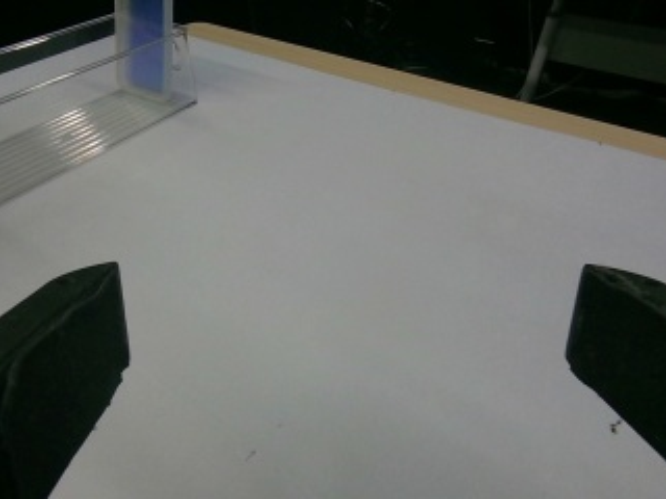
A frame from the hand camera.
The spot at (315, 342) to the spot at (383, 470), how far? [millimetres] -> About 76 millimetres.
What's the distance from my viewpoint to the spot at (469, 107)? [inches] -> About 19.4 inches.
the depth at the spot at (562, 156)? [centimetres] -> About 39.4 centimetres.
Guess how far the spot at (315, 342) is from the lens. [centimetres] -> About 25.4 centimetres.
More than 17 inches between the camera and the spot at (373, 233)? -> No.
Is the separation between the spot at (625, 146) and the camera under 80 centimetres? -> Yes.
